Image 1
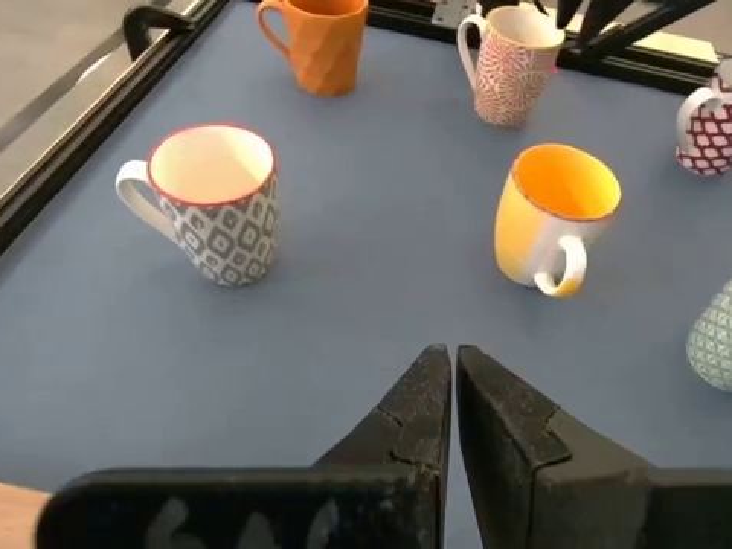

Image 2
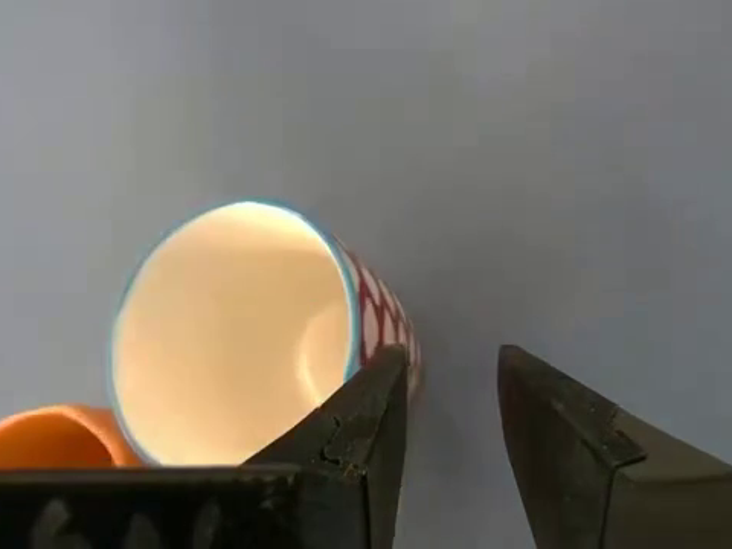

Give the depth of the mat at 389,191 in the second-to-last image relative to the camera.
19.5 inches
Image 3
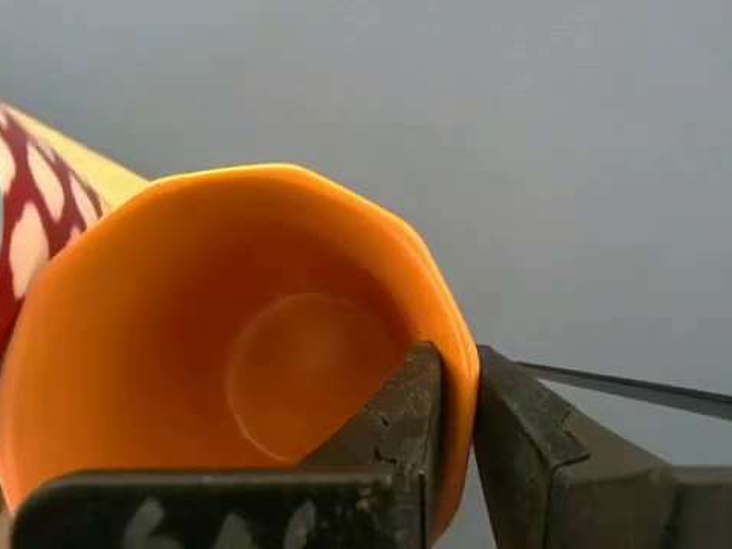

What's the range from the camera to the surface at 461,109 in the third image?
9.9 inches
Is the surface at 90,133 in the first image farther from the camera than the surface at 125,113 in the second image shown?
yes
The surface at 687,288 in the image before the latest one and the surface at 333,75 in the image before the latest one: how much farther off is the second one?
3.9 inches
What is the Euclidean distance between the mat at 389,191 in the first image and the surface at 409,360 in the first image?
7.3 inches
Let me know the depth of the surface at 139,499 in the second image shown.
1.4 inches
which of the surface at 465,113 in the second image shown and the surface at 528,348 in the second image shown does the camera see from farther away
the surface at 465,113 in the second image shown
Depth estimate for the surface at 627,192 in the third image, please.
10.0 inches
